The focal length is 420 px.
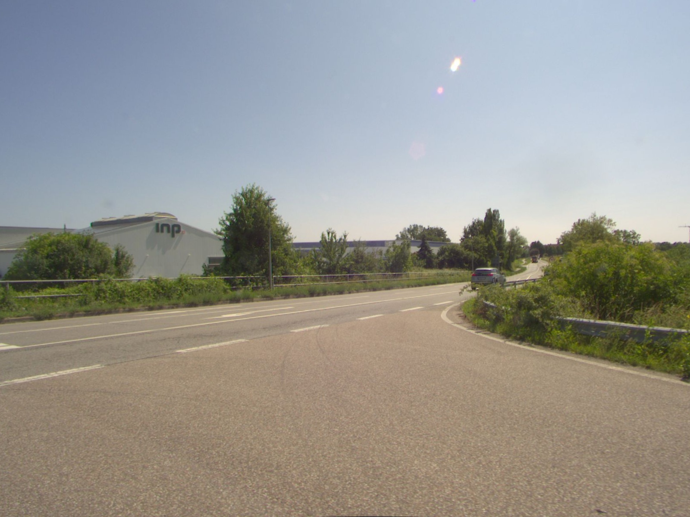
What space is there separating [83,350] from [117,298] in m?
12.8

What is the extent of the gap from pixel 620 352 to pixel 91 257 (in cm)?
3100

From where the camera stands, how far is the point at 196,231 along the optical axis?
61174mm

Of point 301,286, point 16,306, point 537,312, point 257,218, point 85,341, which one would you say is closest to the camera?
point 537,312

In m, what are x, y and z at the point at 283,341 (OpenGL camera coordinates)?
(-1.29, -1.69, -8.98)

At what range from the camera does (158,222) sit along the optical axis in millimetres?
56628

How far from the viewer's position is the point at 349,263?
39764mm

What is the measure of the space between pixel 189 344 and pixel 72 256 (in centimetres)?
2440

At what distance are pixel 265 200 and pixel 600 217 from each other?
156 feet

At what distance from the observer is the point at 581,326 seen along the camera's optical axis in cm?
778

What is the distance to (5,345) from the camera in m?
9.11

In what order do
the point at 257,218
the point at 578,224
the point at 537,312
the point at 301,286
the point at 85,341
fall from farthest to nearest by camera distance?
1. the point at 578,224
2. the point at 301,286
3. the point at 257,218
4. the point at 85,341
5. the point at 537,312

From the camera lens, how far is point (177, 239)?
58871 mm

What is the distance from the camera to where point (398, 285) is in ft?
122

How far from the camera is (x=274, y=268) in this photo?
29.7 meters

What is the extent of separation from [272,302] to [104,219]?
181ft

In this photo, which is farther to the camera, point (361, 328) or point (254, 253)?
point (254, 253)

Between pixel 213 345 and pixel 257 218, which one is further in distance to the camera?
pixel 257 218

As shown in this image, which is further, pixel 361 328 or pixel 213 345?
pixel 361 328

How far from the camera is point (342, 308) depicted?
16821 mm

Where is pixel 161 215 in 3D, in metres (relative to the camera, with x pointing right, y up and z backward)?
(-24.18, 5.48, -57.81)

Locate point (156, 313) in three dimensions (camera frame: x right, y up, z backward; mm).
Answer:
(-7082, -2013, -16387)

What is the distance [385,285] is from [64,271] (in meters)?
22.6
